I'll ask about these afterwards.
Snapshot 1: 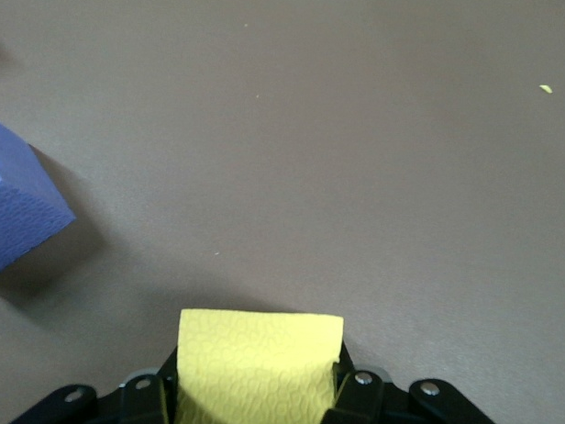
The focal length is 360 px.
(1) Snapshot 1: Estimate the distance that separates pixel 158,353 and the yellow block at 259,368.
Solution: About 92 mm
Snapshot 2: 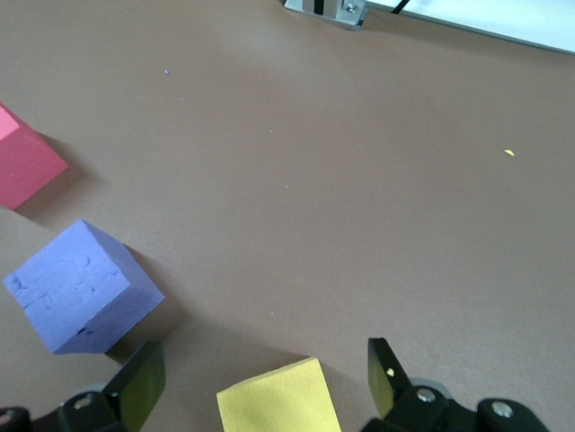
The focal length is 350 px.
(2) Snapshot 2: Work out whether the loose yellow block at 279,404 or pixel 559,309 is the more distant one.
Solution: Pixel 559,309
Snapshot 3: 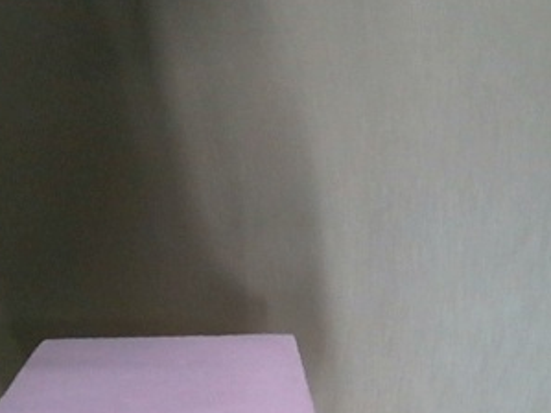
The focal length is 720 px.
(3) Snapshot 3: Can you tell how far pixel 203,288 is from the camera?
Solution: About 186 mm
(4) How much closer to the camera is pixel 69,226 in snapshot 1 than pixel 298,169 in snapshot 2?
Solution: 100 mm
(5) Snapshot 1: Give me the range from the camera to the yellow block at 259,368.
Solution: About 118 mm
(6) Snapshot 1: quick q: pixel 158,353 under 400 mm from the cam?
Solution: Yes
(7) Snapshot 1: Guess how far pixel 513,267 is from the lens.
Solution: About 205 mm
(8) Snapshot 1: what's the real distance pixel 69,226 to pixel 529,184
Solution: About 279 mm
